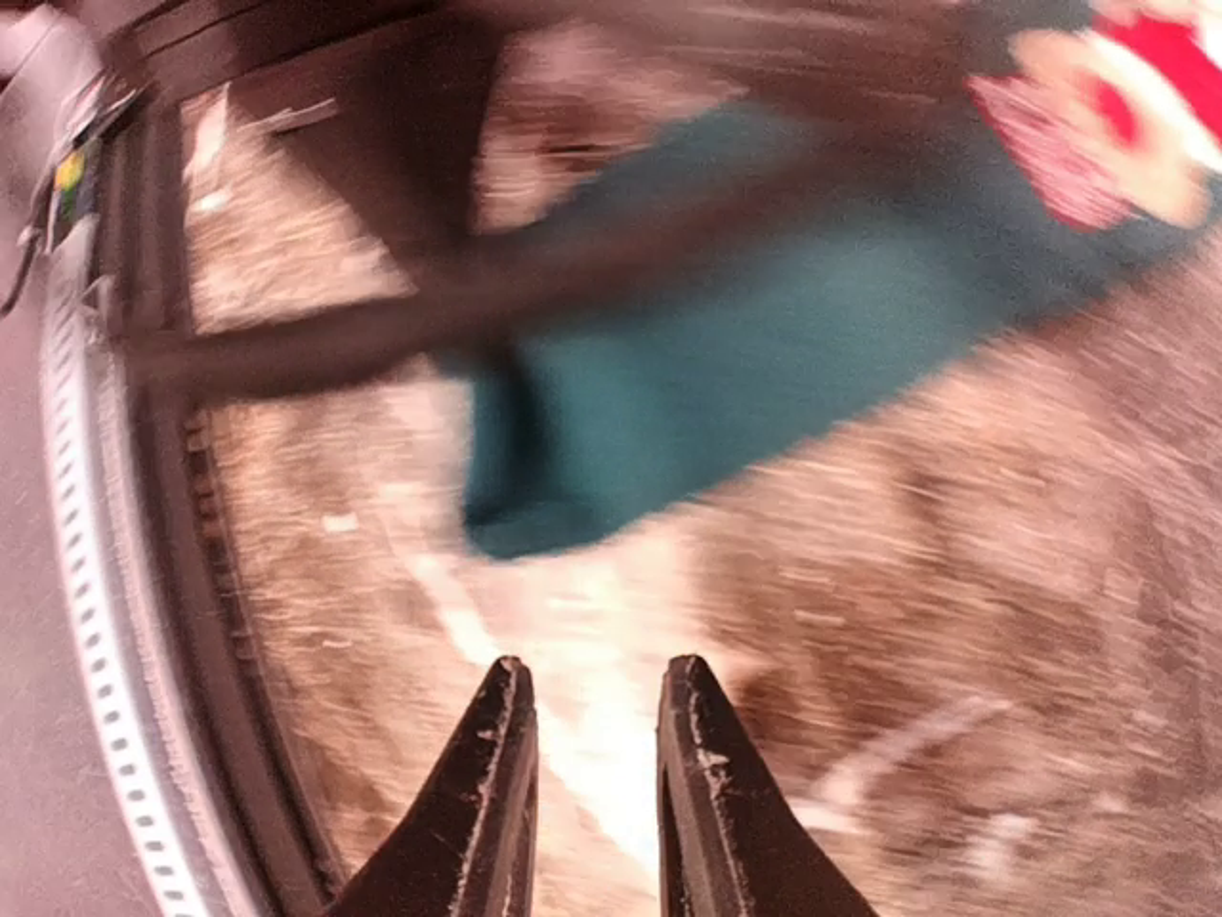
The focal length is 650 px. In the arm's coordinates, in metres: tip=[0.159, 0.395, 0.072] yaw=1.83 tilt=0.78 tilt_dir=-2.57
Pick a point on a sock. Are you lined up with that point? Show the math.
Sock: at (764, 365)
Spot straight below the gripper: (683, 634)
Offset right in the image ~ 0.019 m
Offset up in the image ~ 0.057 m
Image right, in the arm's axes = (cos(yaw), sin(yaw)) = (cos(1.83), sin(1.83)) = (-0.256, 0.967)
Image up, in the arm's axes = (-sin(yaw), cos(yaw)) = (-0.967, -0.256)
Move = offset right * image right + offset up * image up = 0.019 * (-0.256, 0.967) + 0.057 * (-0.967, -0.256) = (-0.060, 0.004) m
New position = tip + move = (0.159, 0.395) + (-0.060, 0.004) = (0.099, 0.399) m
Distance to move = sqrt((-0.060)**2 + 0.004**2) = 0.060 m
Lined up (within 0.02 m)? 0.060 >= 0.02, so no
